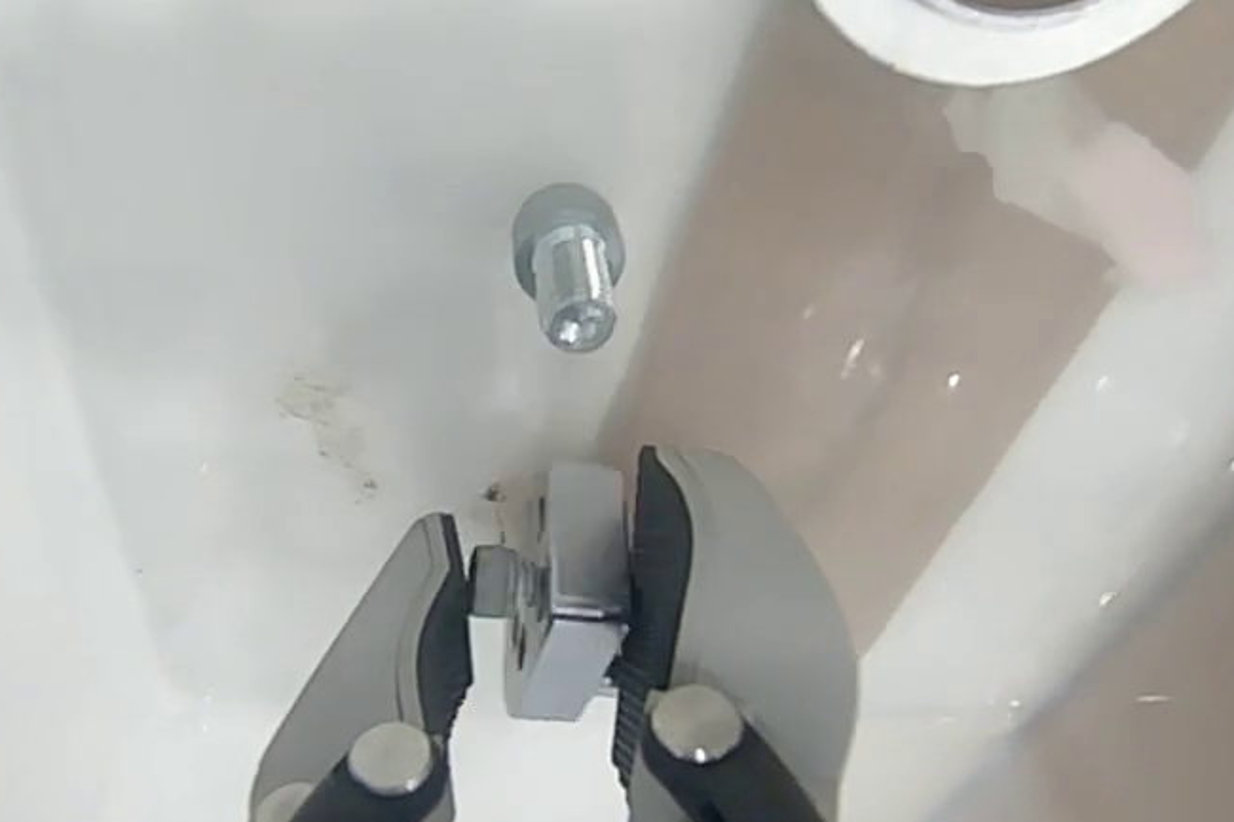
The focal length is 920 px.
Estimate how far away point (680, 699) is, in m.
0.092
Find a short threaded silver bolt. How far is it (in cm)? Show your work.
Position in the image: (568, 291)
Endpoints: (564, 182), (574, 353)
Apparent size = sqrt((574 - 564)^2 + (353 - 182)^2) = 171 px
Actual size: about 2.0 cm
Depth = focal length * actual size / apparent size = 920 * 2.0 / 171 = 10.8 cm
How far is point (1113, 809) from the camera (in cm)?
16.8
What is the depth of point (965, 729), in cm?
19.5
